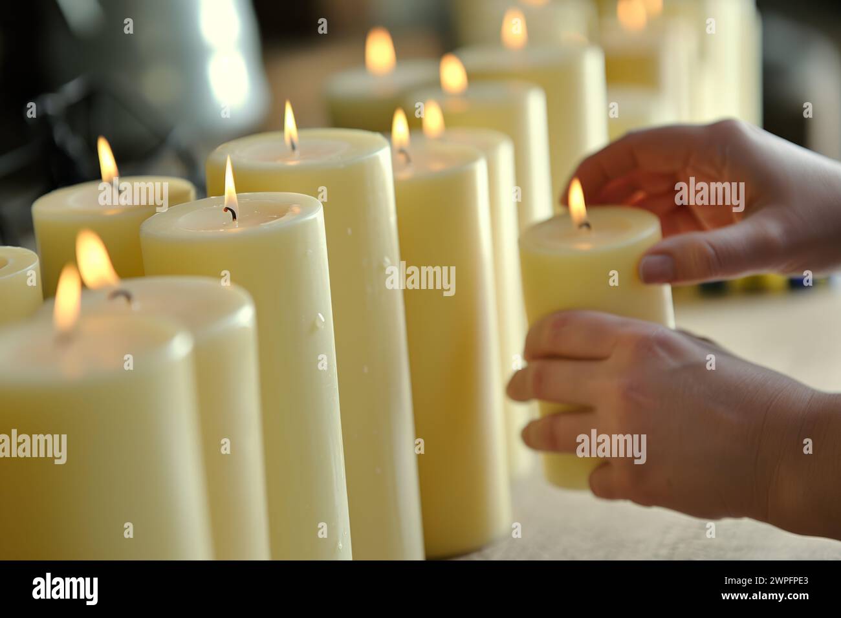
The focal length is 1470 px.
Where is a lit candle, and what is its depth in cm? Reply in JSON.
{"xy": [355, 313], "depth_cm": 58.4}
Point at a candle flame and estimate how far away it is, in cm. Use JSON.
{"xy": [67, 299], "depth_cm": 45.6}
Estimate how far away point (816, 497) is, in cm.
58.6
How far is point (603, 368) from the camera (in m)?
0.63
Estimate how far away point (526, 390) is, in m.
0.65
